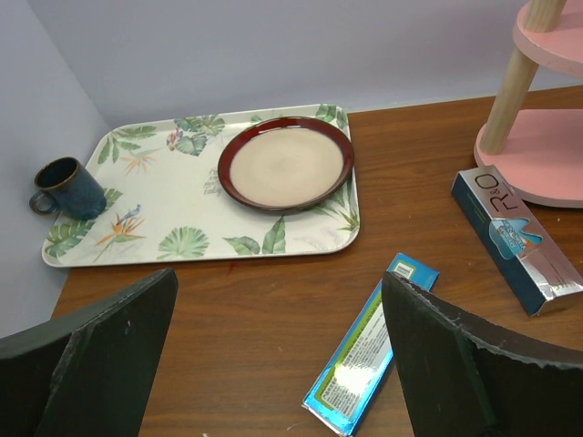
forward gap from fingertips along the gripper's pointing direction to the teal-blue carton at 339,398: 1.1 cm
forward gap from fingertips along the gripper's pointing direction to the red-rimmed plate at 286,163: 34.5 cm
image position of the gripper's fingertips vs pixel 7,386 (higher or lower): higher
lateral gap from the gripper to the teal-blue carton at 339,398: 4.5 cm to the right
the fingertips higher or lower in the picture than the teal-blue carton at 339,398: higher
